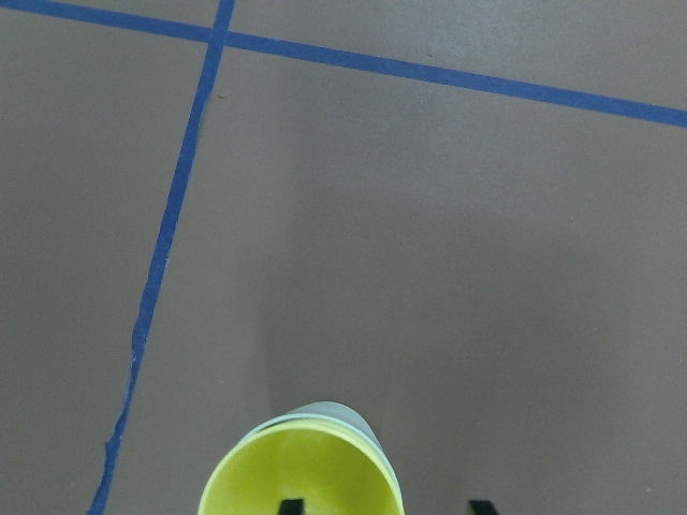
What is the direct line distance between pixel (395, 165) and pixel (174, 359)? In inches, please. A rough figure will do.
7 inches
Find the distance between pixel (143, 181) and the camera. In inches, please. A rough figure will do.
12 inches
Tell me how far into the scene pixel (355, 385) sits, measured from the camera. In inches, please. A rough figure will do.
11 inches
